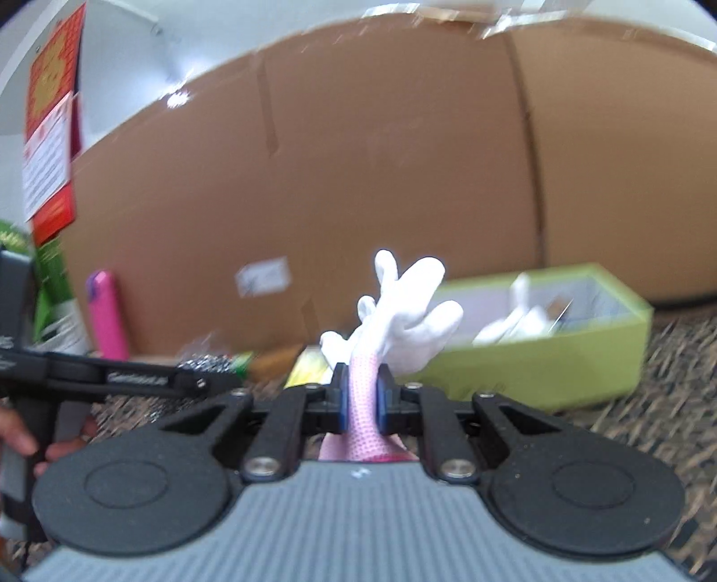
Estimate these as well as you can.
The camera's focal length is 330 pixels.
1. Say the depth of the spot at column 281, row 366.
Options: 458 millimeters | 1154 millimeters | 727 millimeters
458 millimeters
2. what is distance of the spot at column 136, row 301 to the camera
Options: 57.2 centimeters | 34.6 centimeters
57.2 centimeters
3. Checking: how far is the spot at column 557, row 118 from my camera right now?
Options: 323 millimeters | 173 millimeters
323 millimeters
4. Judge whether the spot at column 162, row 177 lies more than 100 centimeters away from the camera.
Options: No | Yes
No
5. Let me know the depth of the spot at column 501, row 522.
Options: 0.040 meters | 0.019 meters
0.040 meters
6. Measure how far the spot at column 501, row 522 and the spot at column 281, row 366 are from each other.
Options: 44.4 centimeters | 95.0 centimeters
44.4 centimeters
